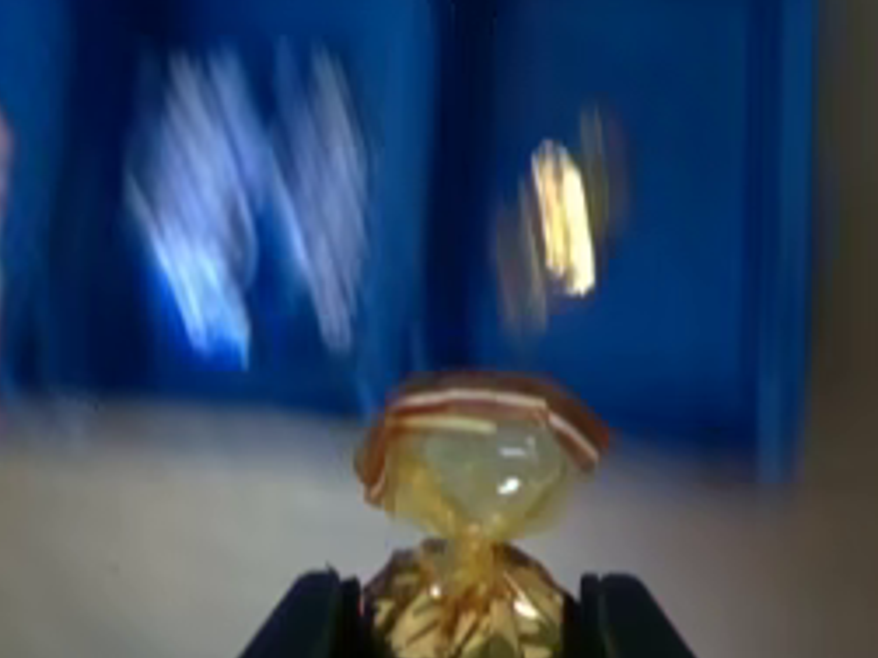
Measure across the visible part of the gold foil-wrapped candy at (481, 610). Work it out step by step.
Actual size: about 1.5 cm
Edges: (365, 610), (564, 610)
Apparent size = 564 - 365 = 199 px
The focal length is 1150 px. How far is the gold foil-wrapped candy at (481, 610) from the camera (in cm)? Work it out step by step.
Depth = focal length * actual size / apparent size = 1150 * 1.5 / 199 = 8.7 cm
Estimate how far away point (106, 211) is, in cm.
32.9
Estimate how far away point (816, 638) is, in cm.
31.7
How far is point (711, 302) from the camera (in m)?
0.331
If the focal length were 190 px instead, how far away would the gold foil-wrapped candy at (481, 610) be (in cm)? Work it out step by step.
Depth = focal length * actual size / apparent size = 190 * 1.5 / 199 = 1.4 cm
